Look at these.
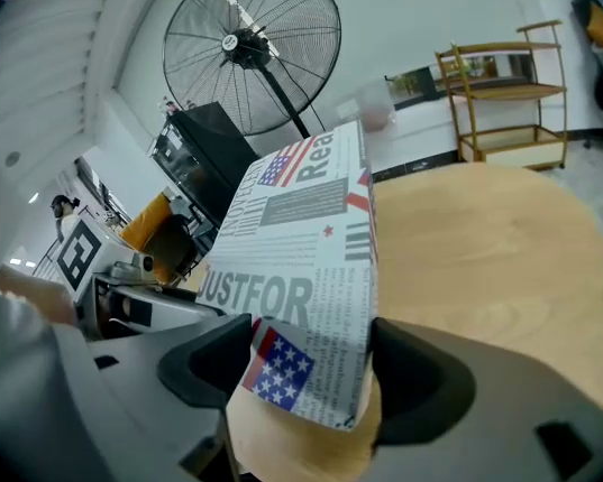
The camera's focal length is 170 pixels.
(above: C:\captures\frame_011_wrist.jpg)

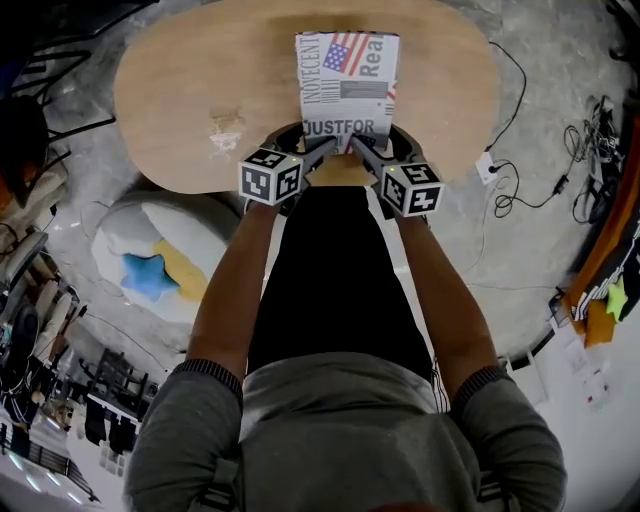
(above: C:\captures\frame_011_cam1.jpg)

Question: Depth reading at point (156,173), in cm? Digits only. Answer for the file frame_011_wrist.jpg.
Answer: 156.7

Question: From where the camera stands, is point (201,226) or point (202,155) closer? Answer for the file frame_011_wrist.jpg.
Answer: point (202,155)

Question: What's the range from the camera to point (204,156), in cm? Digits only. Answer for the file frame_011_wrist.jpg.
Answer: 73.8

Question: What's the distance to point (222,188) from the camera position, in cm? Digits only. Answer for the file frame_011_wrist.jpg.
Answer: 86.3

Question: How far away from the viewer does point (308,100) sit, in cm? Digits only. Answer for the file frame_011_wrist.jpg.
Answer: 53.9

